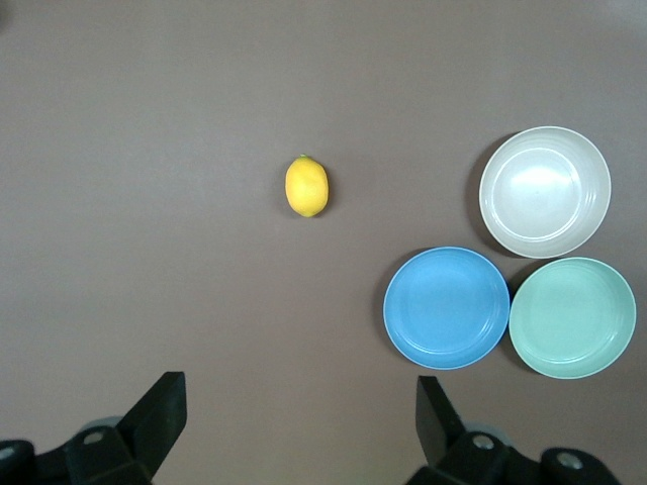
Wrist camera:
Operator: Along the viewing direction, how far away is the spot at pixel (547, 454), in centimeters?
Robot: The spot at pixel (547, 454) sits about 10.0 centimeters away.
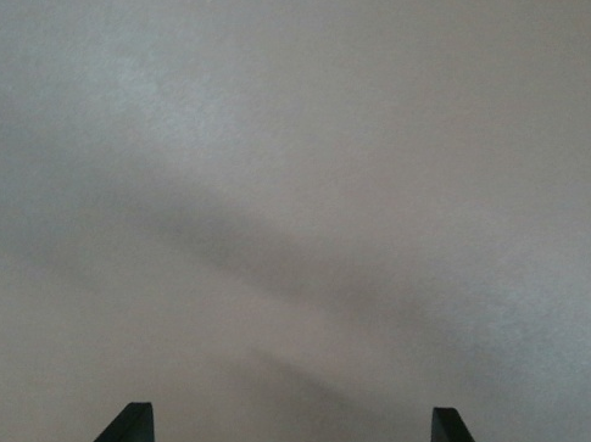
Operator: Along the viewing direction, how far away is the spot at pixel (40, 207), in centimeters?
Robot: The spot at pixel (40, 207) sits about 25.6 centimeters away.
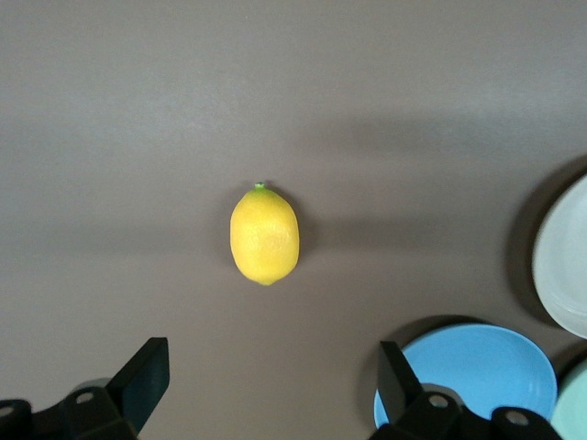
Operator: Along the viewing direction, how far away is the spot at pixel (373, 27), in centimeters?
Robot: The spot at pixel (373, 27) sits about 30.9 centimeters away.
